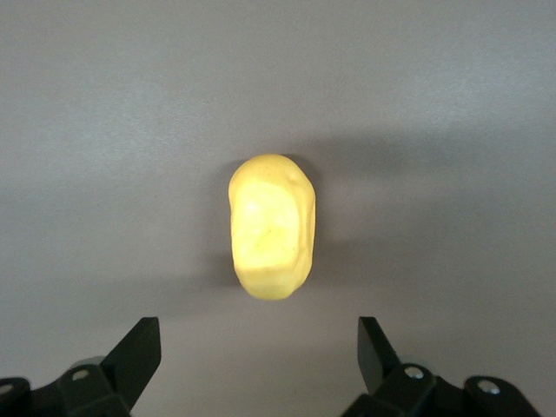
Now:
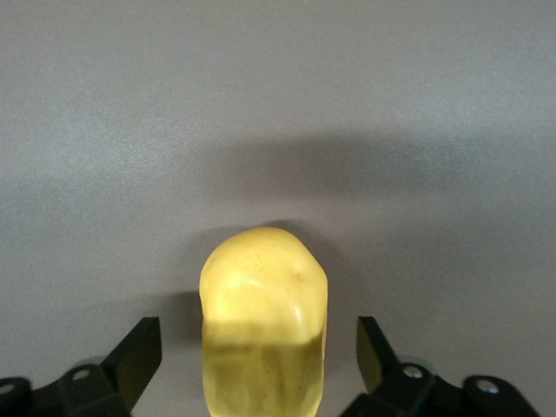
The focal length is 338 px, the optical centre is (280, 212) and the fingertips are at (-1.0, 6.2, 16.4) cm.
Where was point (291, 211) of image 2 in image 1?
[292, 147]
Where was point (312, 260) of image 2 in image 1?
[303, 174]
